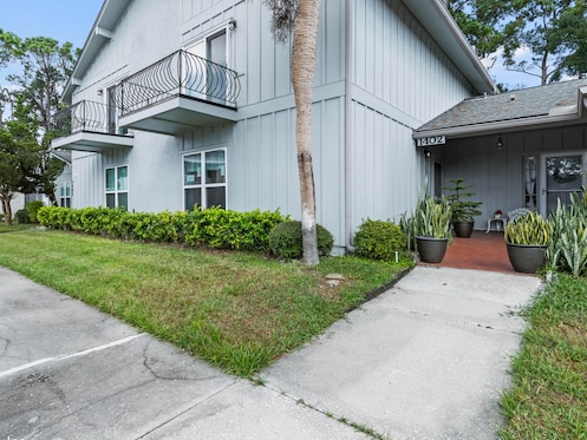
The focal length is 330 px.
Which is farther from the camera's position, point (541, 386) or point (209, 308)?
point (209, 308)

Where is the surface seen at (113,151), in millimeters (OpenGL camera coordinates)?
(-6627, 2518, -11743)

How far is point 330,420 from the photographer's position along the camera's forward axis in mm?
2079

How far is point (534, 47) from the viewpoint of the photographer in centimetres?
2054

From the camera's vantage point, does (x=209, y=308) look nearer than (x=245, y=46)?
Yes

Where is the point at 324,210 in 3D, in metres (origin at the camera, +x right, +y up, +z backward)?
(0.59, 0.19, -6.66)

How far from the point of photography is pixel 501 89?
76.6ft

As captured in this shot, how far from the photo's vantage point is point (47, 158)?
1637 cm

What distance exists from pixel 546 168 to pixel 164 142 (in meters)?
11.5

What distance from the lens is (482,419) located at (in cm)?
213

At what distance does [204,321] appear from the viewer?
3.39 meters

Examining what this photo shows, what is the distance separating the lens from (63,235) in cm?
1053

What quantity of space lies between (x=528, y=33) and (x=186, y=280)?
24.8 meters

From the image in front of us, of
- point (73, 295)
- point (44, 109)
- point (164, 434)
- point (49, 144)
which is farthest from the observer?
point (44, 109)

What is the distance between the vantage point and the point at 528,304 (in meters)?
4.06

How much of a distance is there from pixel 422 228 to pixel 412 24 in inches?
232

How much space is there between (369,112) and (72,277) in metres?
6.34

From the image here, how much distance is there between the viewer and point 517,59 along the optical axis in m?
22.0

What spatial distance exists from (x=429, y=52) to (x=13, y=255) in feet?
39.9

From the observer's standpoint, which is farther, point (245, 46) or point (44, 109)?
point (44, 109)

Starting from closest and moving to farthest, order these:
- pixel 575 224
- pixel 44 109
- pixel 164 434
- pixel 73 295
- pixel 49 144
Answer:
1. pixel 164 434
2. pixel 73 295
3. pixel 575 224
4. pixel 49 144
5. pixel 44 109

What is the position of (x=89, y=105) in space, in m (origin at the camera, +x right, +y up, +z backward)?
(-8.26, 4.62, -12.77)

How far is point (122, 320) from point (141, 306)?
0.28m
